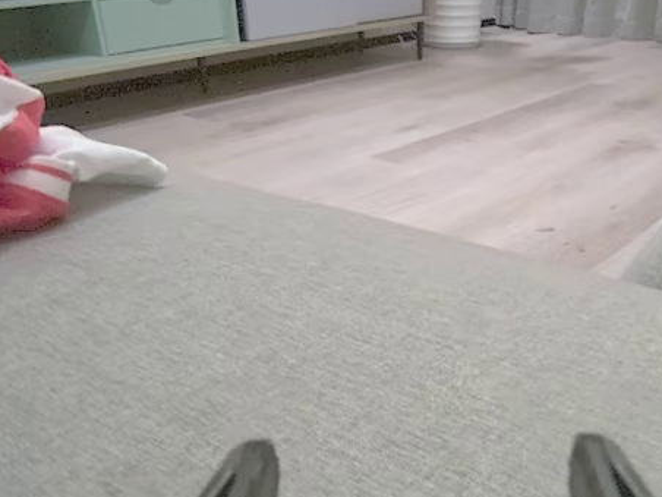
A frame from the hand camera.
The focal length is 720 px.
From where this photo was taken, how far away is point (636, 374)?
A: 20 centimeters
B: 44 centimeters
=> A
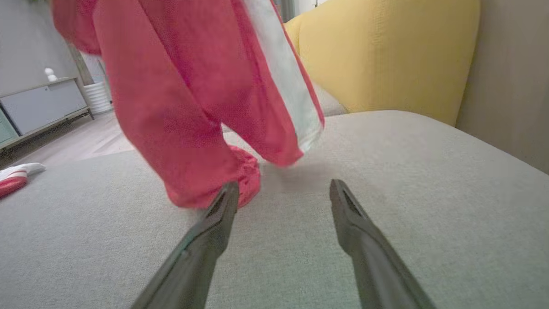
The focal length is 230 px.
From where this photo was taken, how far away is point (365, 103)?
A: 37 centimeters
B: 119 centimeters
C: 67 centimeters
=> C
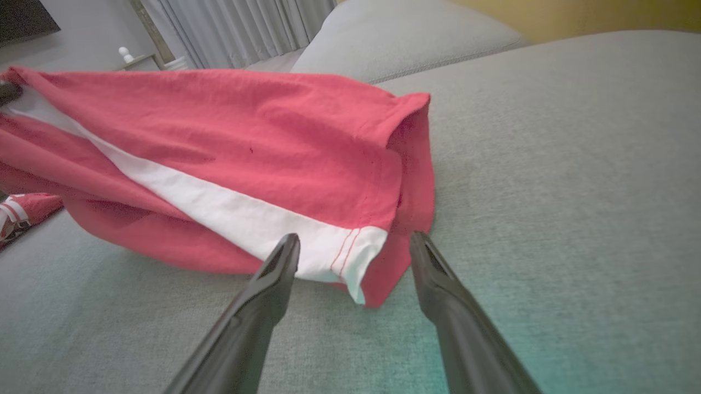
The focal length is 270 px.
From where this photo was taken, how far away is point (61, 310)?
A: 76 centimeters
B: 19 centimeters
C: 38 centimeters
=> B
